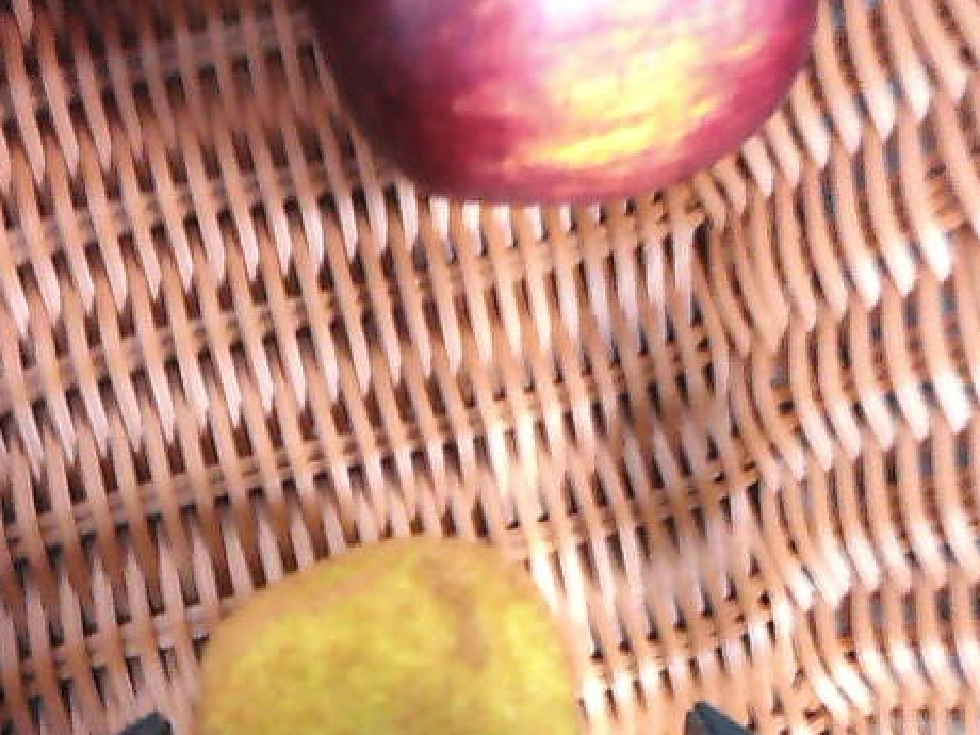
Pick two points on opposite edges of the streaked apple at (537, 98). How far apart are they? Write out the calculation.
Physical size ≈ 5.8 cm
Edges: (344, 98), (780, 98)
Size in pixels = 780 - 344 = 436 px
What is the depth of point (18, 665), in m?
0.16
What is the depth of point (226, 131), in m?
0.16
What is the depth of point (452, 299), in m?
0.17
